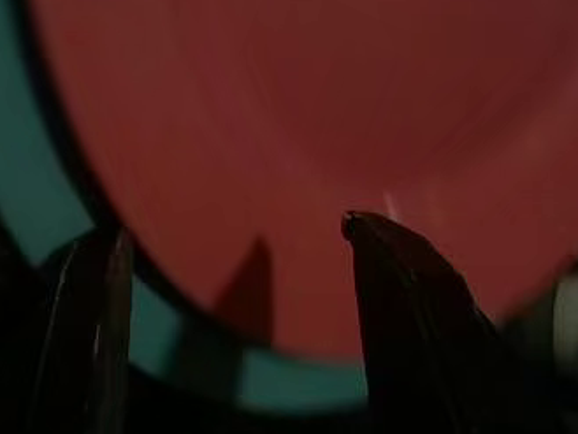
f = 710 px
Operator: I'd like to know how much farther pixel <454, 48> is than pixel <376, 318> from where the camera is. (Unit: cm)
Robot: Approximately 5.4 cm.
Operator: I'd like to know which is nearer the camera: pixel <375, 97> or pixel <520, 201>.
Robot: Pixel <375, 97> sits closer.
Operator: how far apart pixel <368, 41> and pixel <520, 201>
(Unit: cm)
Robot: Somewhere around 6.9 cm.
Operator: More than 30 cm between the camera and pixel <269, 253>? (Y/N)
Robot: N
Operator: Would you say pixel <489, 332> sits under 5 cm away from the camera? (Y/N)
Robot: N
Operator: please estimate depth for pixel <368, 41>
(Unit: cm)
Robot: Roughly 13.6 cm from the viewpoint.
